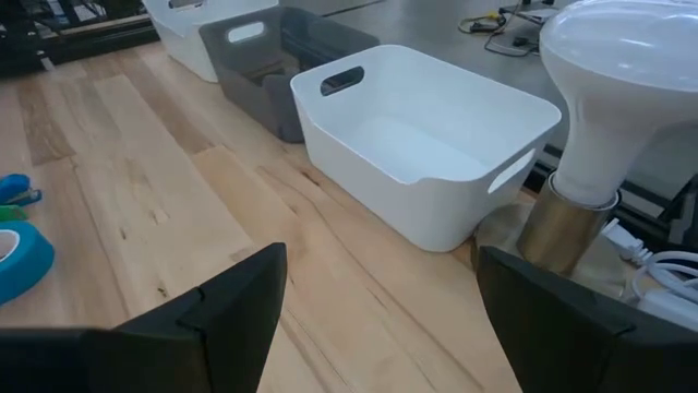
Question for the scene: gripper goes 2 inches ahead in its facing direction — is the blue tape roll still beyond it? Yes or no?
Yes.

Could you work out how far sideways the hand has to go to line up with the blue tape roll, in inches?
left 9.7

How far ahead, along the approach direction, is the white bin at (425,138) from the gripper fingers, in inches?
11.3

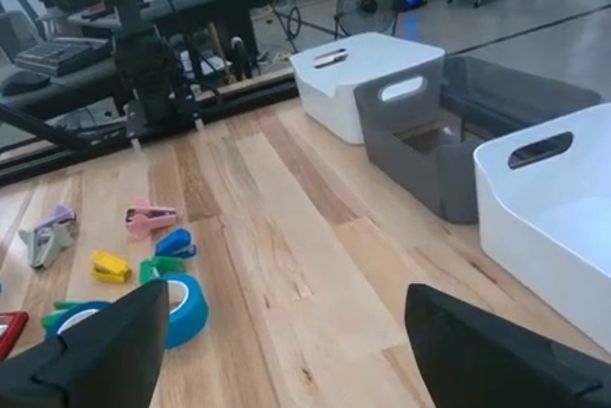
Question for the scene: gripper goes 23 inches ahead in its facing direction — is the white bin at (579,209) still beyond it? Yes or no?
No.

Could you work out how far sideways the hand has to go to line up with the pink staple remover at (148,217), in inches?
left 4.8

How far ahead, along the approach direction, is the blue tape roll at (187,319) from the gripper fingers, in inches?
7.6

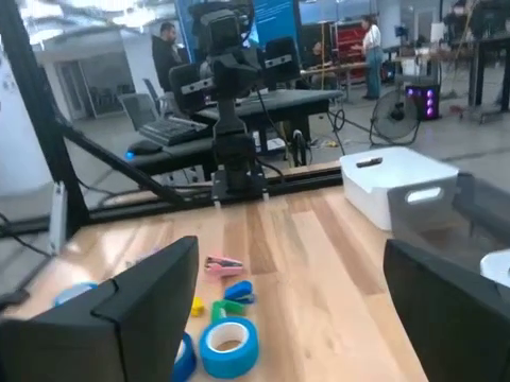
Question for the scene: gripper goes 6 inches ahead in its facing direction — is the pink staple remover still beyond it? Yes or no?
Yes.

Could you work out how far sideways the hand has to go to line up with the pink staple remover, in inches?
left 2.6

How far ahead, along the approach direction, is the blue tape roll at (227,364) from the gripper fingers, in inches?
6.2

